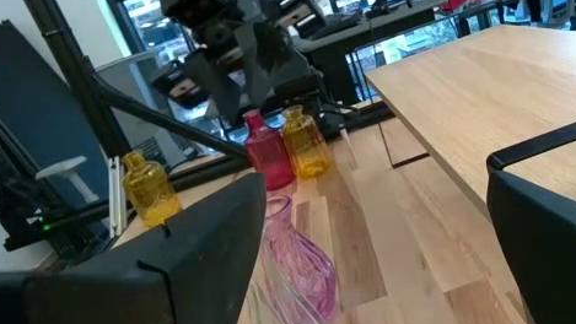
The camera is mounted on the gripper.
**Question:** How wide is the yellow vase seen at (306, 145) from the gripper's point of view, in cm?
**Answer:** Roughly 6 cm

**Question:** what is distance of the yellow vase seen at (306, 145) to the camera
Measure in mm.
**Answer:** Roughly 633 mm

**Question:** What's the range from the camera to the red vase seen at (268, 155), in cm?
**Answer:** Roughly 64 cm

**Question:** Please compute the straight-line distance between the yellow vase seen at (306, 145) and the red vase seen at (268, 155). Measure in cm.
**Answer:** Roughly 7 cm

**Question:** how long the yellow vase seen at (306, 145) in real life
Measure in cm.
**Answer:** Roughly 12 cm

